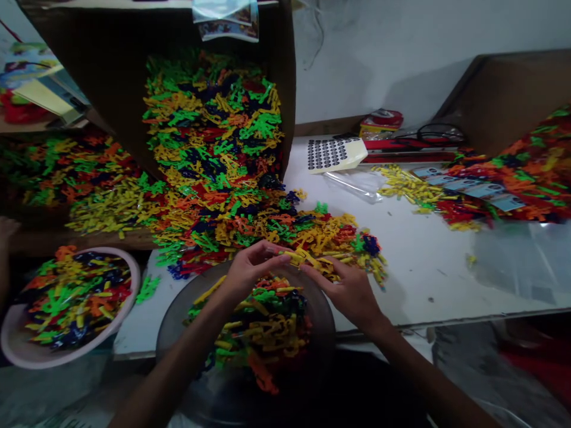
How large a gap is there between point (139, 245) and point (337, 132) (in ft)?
3.97

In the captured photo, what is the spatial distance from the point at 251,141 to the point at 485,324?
4.776 feet

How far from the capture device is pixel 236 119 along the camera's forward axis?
612mm

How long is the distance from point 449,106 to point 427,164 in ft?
1.73

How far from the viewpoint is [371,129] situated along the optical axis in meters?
0.98

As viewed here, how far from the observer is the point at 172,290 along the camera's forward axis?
49.1cm

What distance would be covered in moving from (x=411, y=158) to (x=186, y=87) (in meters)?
0.98

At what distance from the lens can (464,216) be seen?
655 millimetres

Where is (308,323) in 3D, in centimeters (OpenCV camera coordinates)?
(4.8, 31.0, 40.6)

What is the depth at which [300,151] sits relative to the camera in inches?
39.76

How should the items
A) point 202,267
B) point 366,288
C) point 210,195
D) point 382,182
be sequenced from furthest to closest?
point 382,182
point 210,195
point 202,267
point 366,288

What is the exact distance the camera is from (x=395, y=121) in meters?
0.97

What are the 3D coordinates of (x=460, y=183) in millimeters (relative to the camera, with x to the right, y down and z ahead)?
(652, -152, 733)

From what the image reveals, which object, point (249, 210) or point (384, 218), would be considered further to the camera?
point (384, 218)

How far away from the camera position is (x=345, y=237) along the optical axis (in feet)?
1.88

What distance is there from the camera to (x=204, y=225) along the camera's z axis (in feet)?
1.88

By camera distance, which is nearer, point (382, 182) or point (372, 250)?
point (372, 250)

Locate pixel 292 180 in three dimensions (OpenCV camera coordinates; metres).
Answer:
(0.026, -0.200, 0.853)

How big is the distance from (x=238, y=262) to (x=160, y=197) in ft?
1.85

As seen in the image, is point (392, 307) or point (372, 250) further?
point (372, 250)

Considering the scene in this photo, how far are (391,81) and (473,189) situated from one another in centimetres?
83.4

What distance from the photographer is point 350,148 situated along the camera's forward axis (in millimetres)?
879

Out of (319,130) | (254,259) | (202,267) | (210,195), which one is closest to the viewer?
(254,259)
